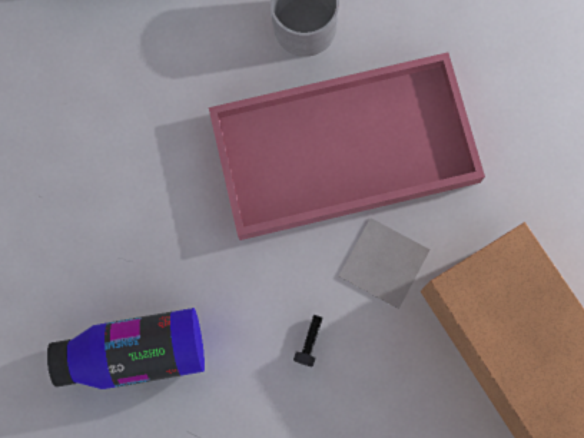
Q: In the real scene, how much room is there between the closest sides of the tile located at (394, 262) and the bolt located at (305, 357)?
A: 31 millimeters
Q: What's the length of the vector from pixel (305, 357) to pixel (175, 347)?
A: 90 millimeters
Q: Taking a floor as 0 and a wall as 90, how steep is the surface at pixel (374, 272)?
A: 0 deg
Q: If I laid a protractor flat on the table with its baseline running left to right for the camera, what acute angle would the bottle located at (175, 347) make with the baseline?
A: 10 deg
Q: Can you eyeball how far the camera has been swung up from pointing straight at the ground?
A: 11 deg
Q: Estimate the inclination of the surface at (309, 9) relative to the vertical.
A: 90 deg
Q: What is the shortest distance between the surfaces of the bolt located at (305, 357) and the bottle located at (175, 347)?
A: 61 millimeters
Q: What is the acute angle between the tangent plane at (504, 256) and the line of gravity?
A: 90 deg
